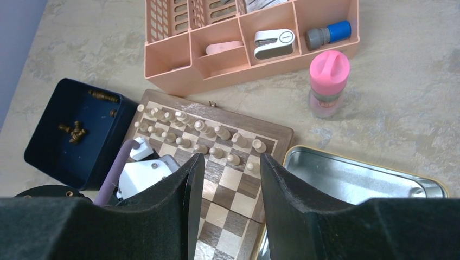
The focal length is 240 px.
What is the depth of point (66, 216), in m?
0.03
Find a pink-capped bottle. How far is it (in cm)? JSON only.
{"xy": [330, 67], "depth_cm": 24.3}
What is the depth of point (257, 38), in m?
0.37
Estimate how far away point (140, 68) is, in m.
0.50
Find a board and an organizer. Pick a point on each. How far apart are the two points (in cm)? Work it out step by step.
Board: pixel (232, 219), depth ~ 34.2 cm
Organizer: pixel (190, 24), depth ~ 37.4 cm
Offset across the image ~ 30.7 cm
Depth offset = 37.4 - 34.2 = 3.2 cm
Total distance = sqrt(offset across the image**2 + depth offset**2) = sqrt(30.7**2 + 3.2**2) = 30.9 cm
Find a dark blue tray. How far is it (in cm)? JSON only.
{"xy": [77, 164], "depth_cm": 48.4}
